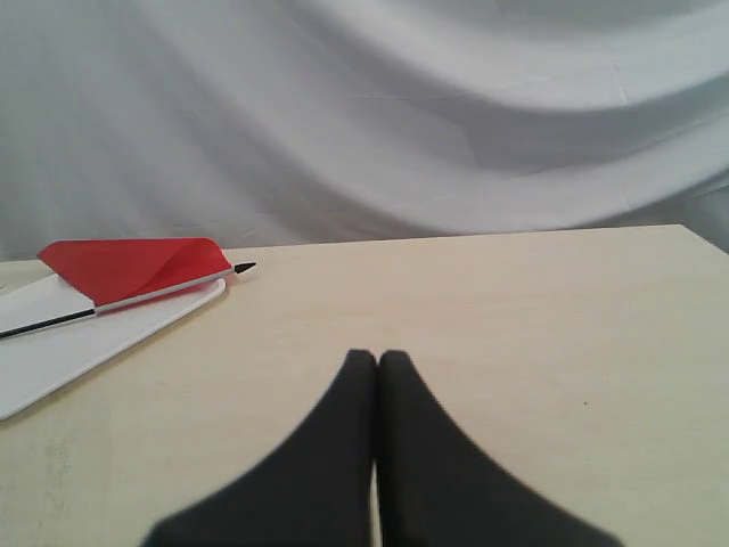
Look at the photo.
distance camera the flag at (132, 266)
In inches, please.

23 inches

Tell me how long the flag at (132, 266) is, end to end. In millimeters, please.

181 millimeters

